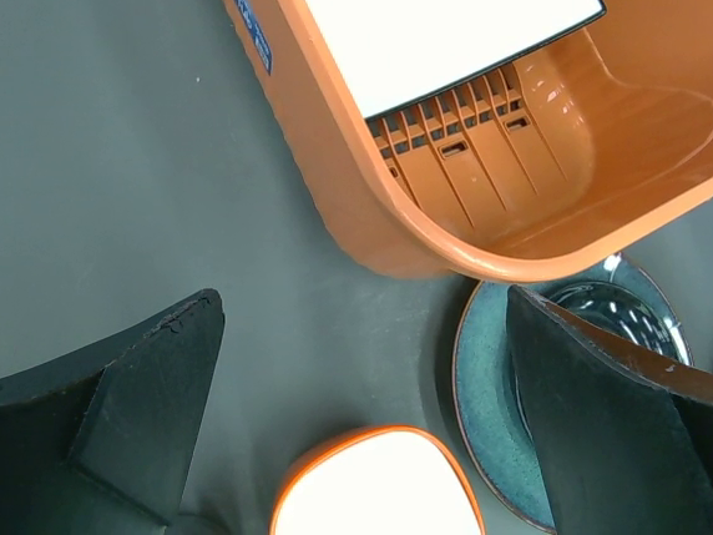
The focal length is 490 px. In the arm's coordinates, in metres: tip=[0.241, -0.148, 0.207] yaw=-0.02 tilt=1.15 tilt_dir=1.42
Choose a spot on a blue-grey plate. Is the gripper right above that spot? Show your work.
Blue-grey plate: pixel (484, 385)
Spot straight below the gripper: (282, 336)
Offset right in the image ~ 0.142 m
Offset up in the image ~ -0.033 m
Image right, in the arm's axes = (cos(yaw), sin(yaw)) = (cos(-0.02), sin(-0.02)) = (1.000, -0.020)
Image up, in the arm's axes = (-sin(yaw), cos(yaw)) = (0.020, 1.000)
Move = offset right * image right + offset up * image up = 0.142 * (1.000, -0.020) + (-0.033) * (0.020, 1.000) = (0.141, -0.036) m
Target = tip + move = (0.241, -0.148) + (0.141, -0.036) = (0.382, -0.184) m
Distance to move = sqrt(0.141**2 + (-0.036)**2) = 0.146 m
Lined up (within 0.02 m)? 0.146 >= 0.02, so no
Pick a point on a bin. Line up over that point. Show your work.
Bin: pixel (522, 173)
Spot straight below the gripper: (282, 336)
Offset right in the image ~ 0.180 m
Offset up in the image ~ 0.127 m
Image right, in the arm's axes = (cos(yaw), sin(yaw)) = (cos(-0.02), sin(-0.02)) = (1.000, -0.020)
Image up, in the arm's axes = (-sin(yaw), cos(yaw)) = (0.020, 1.000)
Move = offset right * image right + offset up * image up = 0.180 * (1.000, -0.020) + 0.127 * (0.020, 1.000) = (0.183, 0.123) m
Target = tip + move = (0.241, -0.148) + (0.183, 0.123) = (0.424, -0.025) m
Distance to move = sqrt(0.183**2 + 0.123**2) = 0.220 m
Lined up before moving (within 0.02 m)? 0.220 >= 0.02, so no
